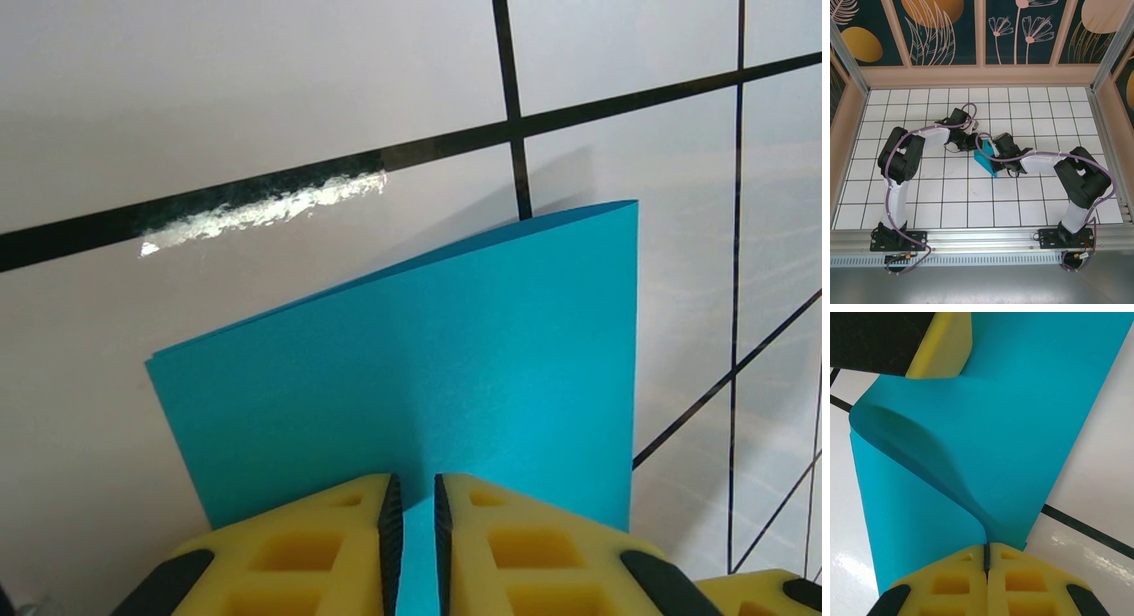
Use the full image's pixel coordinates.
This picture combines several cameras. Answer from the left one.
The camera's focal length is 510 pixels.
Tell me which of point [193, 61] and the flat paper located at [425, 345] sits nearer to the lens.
The closer one is point [193, 61].
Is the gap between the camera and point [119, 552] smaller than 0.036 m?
No
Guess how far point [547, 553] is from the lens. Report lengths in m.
The camera is 0.070 m from point [547, 553].
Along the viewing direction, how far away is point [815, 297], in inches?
8.9 in or so.
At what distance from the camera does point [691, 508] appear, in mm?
That's 180 mm.
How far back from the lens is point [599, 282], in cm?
The depth is 10.5 cm.
